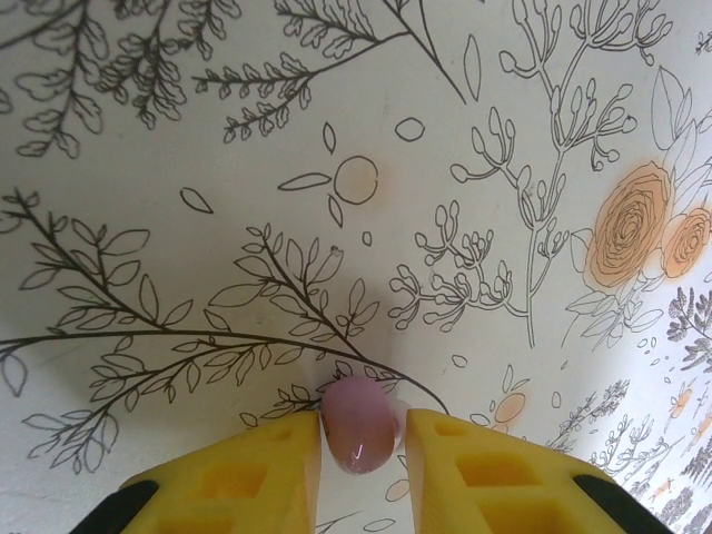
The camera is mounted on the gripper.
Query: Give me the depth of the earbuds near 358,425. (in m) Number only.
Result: 0.087
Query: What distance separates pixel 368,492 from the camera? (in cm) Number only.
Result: 11.4
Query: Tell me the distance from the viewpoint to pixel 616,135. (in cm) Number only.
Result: 11.0
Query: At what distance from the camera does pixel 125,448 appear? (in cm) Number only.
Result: 7.6
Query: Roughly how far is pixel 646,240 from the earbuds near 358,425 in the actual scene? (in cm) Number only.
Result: 11.2
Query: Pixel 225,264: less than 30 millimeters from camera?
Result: Nope
